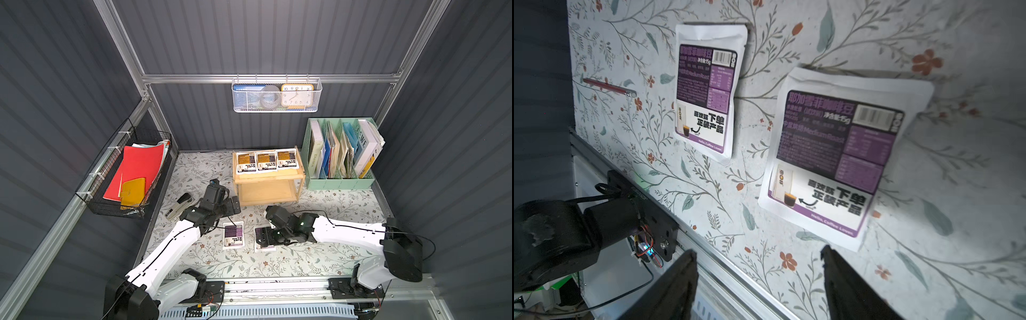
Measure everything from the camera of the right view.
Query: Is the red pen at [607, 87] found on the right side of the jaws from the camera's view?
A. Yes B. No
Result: B
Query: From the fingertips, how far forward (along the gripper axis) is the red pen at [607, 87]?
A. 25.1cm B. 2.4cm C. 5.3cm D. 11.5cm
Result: A
